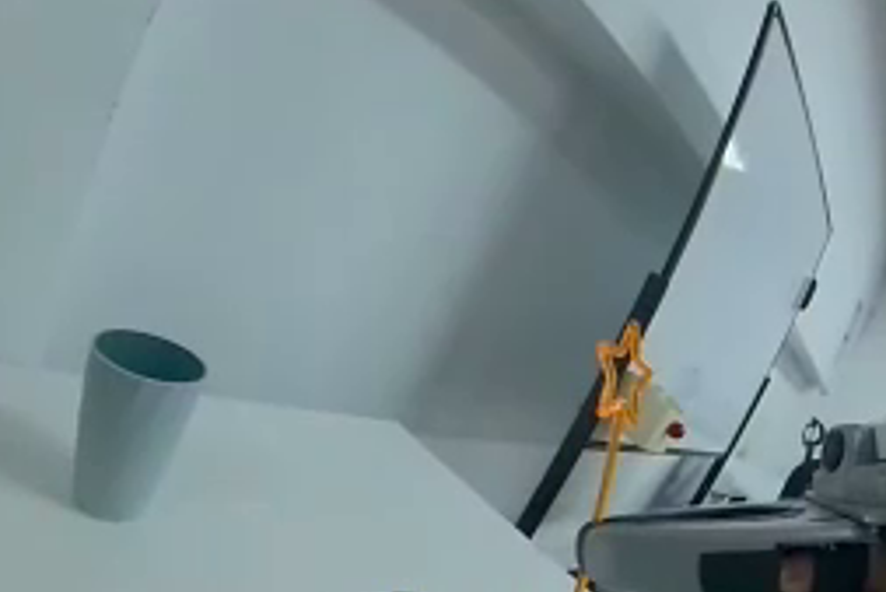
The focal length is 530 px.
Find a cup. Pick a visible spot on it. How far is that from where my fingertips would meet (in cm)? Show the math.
Where the fingertips would meet: pixel (412, 591), depth ≈ 11.0 cm
Cup: pixel (141, 383), depth ≈ 30.0 cm
Forward = object depth - fingertip depth = 30.0 - 11.0 = 19.0 cm
Right of the fingertips ≈ -14.8 cm
Down from the fingertips ≈ -3.3 cm
Total distance = √(forward² + right² + down²) = √(19.0² + (-14.8)² + (-3.3)²) = 24.3 cm
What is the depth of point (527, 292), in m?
1.11
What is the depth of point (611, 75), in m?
0.89
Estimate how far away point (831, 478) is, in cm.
17.9
